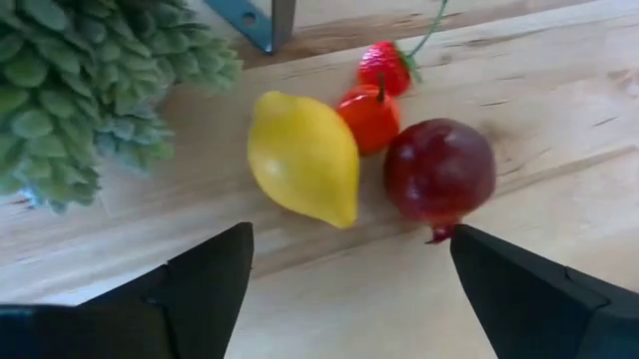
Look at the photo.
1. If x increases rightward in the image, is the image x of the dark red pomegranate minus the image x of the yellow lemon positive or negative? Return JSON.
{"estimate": "positive"}
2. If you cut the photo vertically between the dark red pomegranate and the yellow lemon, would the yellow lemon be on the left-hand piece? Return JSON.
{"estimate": "yes"}
